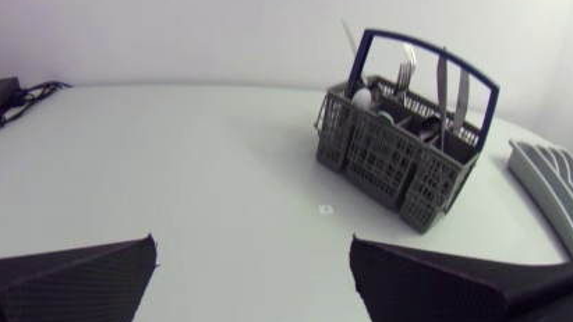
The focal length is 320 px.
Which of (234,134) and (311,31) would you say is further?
(311,31)

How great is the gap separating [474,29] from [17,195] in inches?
40.96

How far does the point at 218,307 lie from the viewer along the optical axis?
283 mm

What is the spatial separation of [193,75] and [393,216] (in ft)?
1.70

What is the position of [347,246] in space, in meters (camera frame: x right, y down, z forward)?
(0.076, 0.103, 0.372)

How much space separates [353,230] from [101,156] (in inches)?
15.46

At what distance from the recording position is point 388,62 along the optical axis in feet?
2.35

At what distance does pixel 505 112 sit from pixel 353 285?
0.88 meters

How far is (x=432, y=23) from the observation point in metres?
0.66

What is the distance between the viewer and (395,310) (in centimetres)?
7.6

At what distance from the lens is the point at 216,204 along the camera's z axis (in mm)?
398

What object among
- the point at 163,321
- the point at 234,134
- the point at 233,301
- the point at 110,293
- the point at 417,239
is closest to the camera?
the point at 110,293

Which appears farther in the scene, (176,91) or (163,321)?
(176,91)

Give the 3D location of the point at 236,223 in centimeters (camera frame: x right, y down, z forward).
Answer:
(-6.0, 7.6, 37.6)

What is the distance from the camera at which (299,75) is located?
713mm

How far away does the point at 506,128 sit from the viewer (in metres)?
0.76

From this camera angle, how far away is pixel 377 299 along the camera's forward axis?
0.285 ft
